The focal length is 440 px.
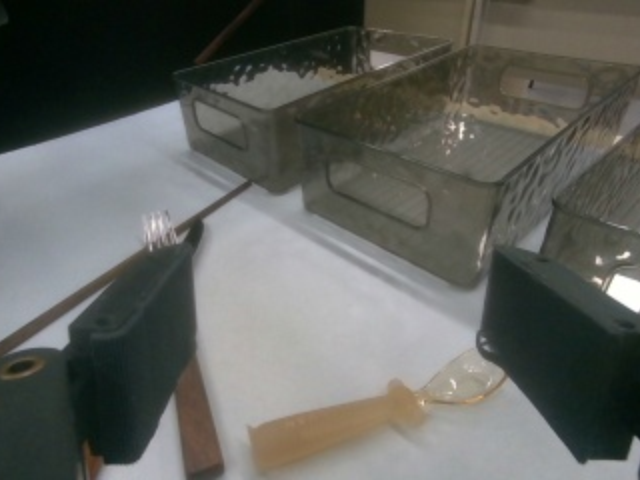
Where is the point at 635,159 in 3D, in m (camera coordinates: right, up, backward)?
(0.212, 0.055, -0.301)

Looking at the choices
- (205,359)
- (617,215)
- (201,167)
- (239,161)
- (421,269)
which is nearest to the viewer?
(205,359)

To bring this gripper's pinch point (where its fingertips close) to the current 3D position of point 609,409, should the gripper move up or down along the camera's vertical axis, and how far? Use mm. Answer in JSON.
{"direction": "down", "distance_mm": 20}

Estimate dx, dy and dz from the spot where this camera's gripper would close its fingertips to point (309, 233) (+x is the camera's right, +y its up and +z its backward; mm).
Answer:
(-12, 12, -217)

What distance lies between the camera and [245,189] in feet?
1.260

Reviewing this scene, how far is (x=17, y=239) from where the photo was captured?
336mm

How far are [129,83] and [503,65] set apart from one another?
762mm

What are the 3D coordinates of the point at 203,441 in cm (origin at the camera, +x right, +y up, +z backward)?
(-5.2, -8.9, -19.0)

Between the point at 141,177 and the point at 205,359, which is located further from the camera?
the point at 141,177

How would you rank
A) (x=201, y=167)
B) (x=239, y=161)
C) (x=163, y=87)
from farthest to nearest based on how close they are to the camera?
(x=163, y=87)
(x=201, y=167)
(x=239, y=161)

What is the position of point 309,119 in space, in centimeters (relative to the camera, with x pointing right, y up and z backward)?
(-0.9, 8.9, -32.2)

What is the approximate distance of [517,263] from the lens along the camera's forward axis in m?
0.091

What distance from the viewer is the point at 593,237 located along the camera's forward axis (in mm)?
201

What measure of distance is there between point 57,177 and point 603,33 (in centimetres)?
150.2

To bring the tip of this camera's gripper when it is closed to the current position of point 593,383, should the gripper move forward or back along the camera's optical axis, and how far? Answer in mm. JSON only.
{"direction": "back", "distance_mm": 42}

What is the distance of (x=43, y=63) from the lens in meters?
0.775

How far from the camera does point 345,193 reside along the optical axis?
30.9 cm

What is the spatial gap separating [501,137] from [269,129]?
24.9 cm

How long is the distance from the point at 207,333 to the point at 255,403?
2.25 inches

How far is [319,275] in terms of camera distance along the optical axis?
0.957 ft

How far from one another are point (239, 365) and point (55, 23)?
2.736 ft

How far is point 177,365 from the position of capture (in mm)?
87

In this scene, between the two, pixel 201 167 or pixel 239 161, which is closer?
pixel 239 161

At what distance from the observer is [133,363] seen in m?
0.066

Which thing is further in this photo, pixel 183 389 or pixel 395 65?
pixel 395 65

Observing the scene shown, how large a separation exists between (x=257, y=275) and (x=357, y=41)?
0.394 meters

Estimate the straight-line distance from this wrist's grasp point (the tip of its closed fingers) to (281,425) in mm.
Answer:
108
